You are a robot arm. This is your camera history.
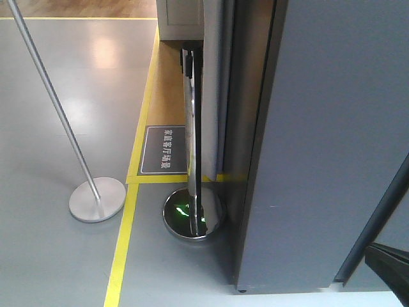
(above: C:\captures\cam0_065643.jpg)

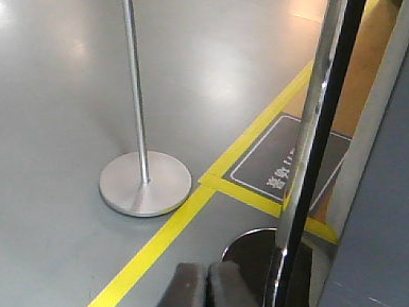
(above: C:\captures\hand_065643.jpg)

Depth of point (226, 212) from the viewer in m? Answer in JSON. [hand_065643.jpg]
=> {"answer_m": 1.53}
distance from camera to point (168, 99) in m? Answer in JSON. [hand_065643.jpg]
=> {"answer_m": 1.99}
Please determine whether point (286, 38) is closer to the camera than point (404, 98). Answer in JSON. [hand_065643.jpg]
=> {"answer": false}
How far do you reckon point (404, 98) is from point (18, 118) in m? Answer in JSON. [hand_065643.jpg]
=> {"answer_m": 1.62}
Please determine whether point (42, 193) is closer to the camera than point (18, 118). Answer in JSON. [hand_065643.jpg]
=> {"answer": true}
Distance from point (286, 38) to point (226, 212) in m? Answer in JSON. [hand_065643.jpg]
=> {"answer_m": 1.16}
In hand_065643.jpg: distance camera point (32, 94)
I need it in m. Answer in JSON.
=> {"answer_m": 1.99}
